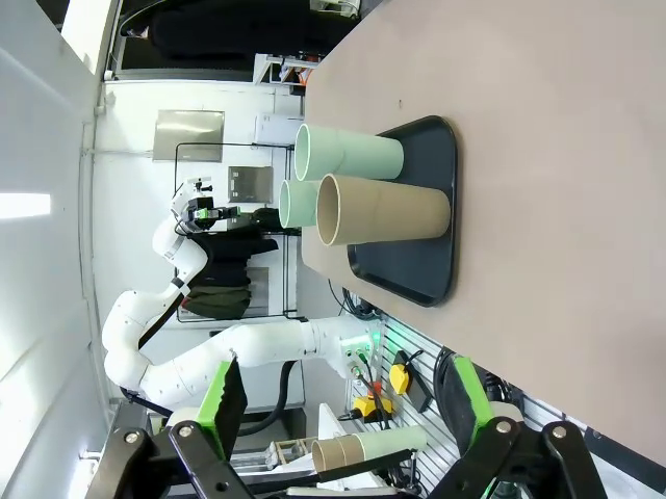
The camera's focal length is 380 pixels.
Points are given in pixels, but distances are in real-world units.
The segment joining pixel x=220, y=188 and pixel x=155, y=116 has a length of 3.8 ft.
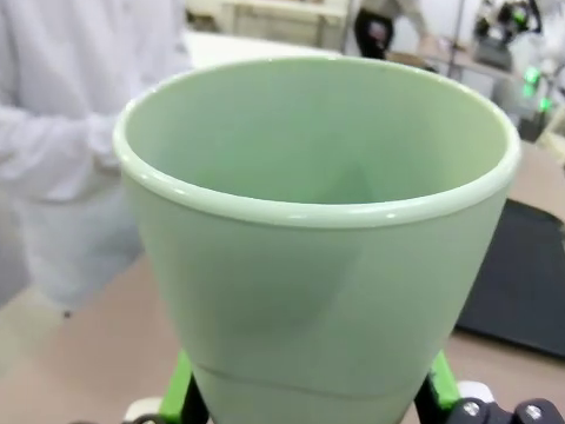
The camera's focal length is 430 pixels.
The segment joining pixel x=198, y=256 and pixel x=559, y=251 has a length of 2.2 ft.
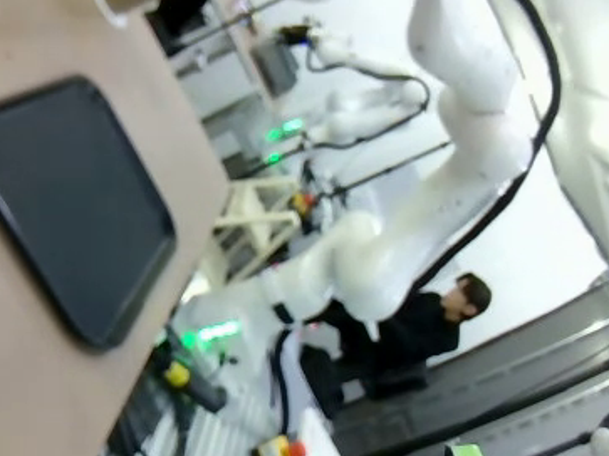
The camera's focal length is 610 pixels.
The segment joining pixel x=381, y=113 and pixel x=541, y=205 has a length of 8.4 ft.
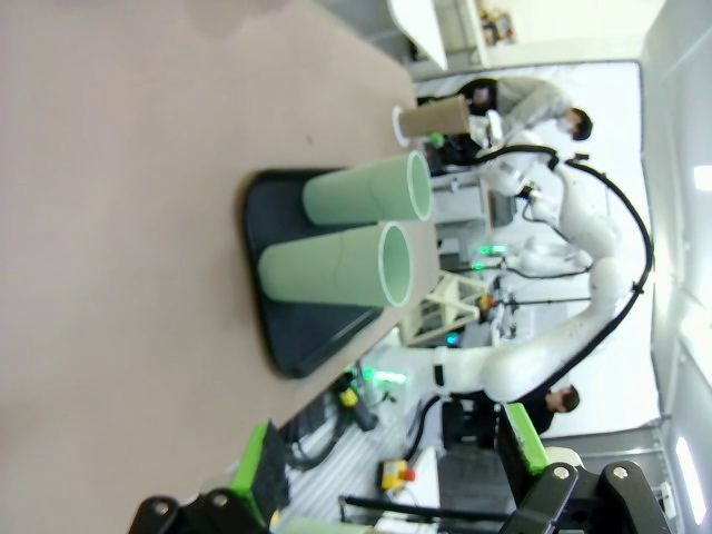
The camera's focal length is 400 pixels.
The segment joining pixel x=669, y=197 and pixel x=447, y=235 has a length of 9.1 ft.
